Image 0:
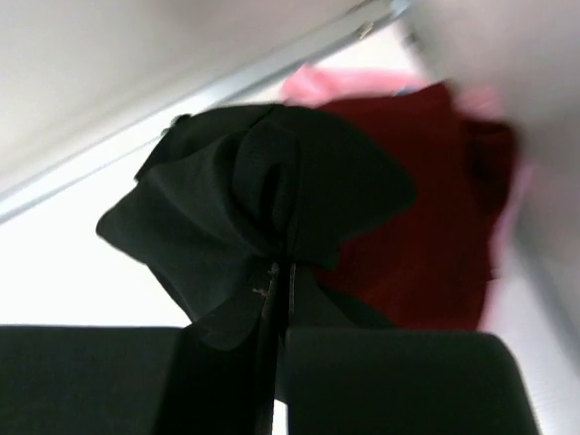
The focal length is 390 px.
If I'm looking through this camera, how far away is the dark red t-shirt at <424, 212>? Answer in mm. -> 281 mm
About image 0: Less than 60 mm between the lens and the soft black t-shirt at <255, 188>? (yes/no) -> No
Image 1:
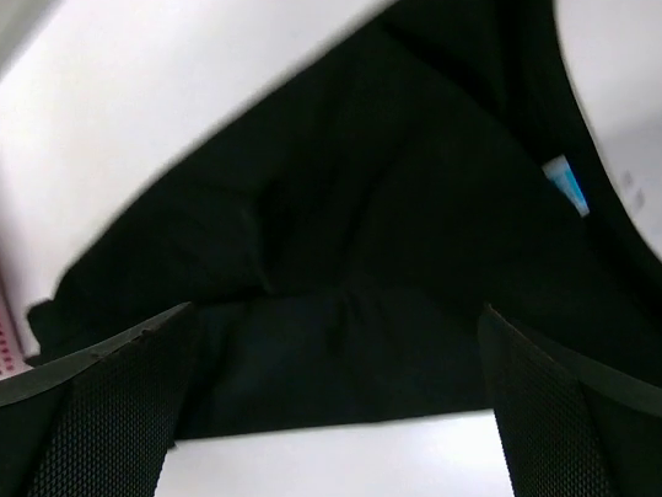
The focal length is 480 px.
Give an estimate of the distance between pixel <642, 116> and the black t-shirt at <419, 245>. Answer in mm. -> 118 mm
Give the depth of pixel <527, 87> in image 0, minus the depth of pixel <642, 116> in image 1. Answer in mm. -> 49 mm
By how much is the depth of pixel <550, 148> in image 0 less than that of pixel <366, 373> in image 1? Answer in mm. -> 51 mm
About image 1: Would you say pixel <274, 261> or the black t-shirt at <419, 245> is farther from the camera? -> Pixel <274, 261>
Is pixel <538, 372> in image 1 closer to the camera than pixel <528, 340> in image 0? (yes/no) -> Yes
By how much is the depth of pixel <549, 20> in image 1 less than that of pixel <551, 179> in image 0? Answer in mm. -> 53 mm
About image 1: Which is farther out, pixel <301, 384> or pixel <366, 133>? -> Pixel <301, 384>
